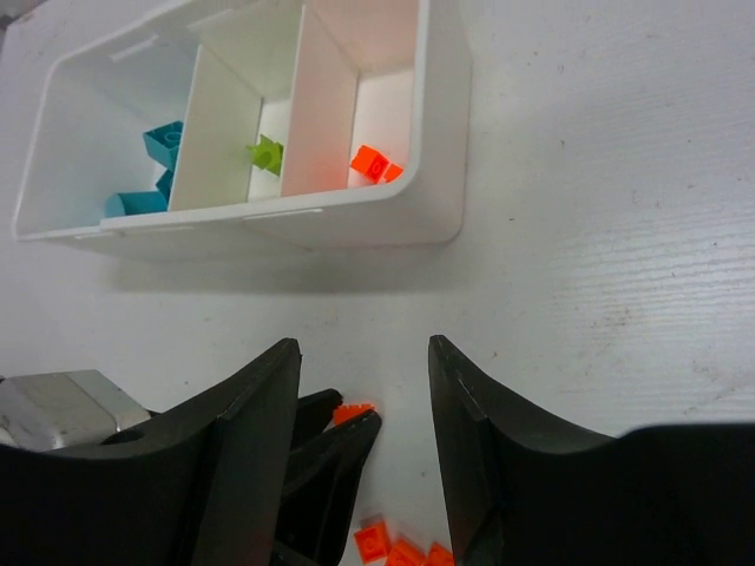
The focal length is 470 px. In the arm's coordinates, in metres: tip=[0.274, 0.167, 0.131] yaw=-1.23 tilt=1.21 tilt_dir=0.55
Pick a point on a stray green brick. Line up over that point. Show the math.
Stray green brick: at (268, 152)
Going straight down, the gripper lands at: (474, 375)
Error right in the picture ≈ -0.128 m
Error up in the picture ≈ 0.158 m
Picture right, in the arm's axes = (cos(yaw), sin(yaw)) = (cos(-1.23), sin(-1.23)) = (0.334, -0.942)
Picture up, in the arm's axes = (-sin(yaw), cos(yaw)) = (0.942, 0.334)
Move = error right * picture right + error up * picture up = -0.128 * (0.334, -0.942) + 0.158 * (0.942, 0.334) = (0.106, 0.173) m
New position = tip + move = (0.274, 0.167) + (0.106, 0.173) = (0.380, 0.340) m
Distance to move = sqrt(0.106^2 + 0.173^2) = 0.203 m
Lined up to begin with (within 0.02 m)? 0.203 >= 0.02, so no
